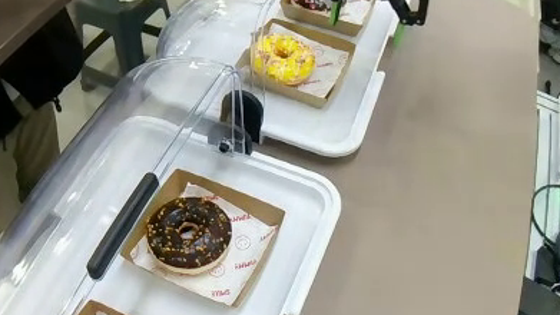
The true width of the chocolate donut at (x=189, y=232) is 93 mm.
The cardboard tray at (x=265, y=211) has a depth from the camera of 593 mm.
